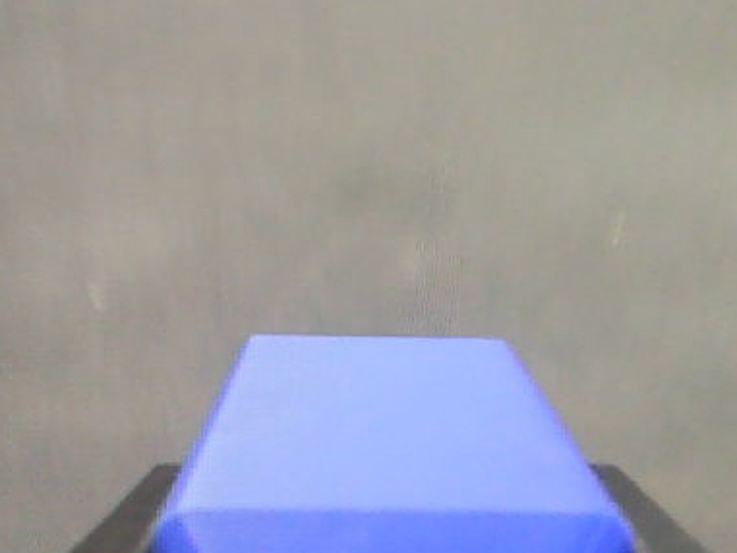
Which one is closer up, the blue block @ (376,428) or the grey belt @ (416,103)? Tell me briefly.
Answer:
the blue block
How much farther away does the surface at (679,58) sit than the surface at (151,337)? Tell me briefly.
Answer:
It's 19.4 cm deeper.
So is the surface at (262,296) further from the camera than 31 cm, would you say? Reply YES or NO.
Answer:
YES
